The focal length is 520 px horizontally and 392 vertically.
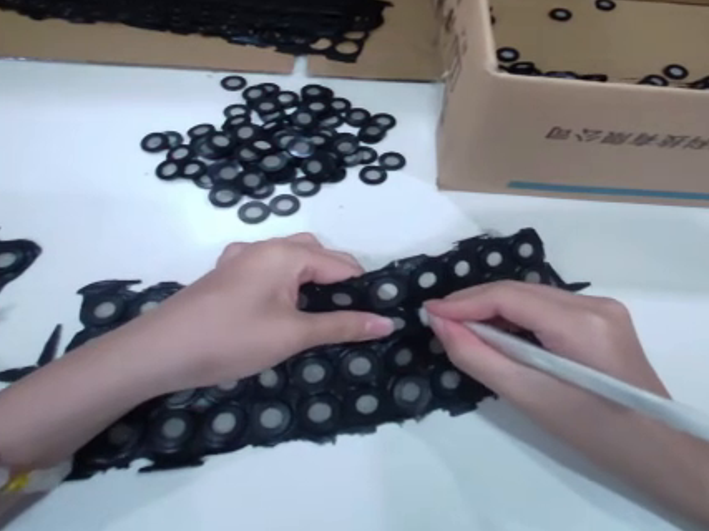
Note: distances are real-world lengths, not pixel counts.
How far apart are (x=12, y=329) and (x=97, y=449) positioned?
0.091 metres

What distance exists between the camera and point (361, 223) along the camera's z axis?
33.4 centimetres

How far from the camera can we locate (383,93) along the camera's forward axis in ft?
1.218

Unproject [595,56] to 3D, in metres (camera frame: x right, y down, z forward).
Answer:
(0.200, -0.222, 0.372)

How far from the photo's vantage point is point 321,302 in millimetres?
283

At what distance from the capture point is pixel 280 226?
33.6cm

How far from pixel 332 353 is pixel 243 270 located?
8.0 centimetres

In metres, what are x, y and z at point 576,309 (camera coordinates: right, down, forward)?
(0.092, 0.024, 0.224)

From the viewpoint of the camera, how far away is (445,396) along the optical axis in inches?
11.76

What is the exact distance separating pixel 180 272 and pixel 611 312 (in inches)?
8.95

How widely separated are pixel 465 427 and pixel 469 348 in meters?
0.070

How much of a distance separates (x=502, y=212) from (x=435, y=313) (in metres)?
0.116

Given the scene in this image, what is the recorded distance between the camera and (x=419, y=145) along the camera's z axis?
1.164ft

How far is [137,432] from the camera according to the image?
11.52 inches

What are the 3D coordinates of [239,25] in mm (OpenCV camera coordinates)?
(-98, -259, 390)

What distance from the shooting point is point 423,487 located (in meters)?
0.287

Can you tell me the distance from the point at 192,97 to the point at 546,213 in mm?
276

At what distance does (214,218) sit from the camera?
335 millimetres
